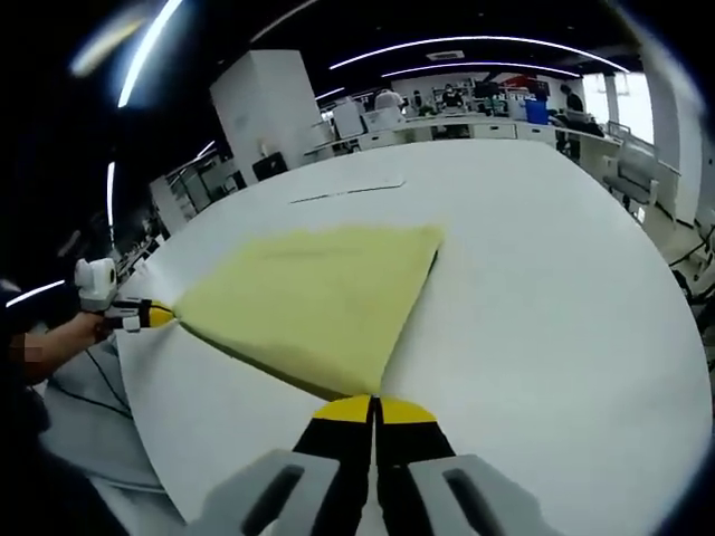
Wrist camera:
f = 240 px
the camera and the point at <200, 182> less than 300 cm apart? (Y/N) N
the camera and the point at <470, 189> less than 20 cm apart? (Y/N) N
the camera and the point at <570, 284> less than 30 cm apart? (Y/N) Y
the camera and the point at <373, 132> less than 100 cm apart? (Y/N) N
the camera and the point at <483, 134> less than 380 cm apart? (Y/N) Y
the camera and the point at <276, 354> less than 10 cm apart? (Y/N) N
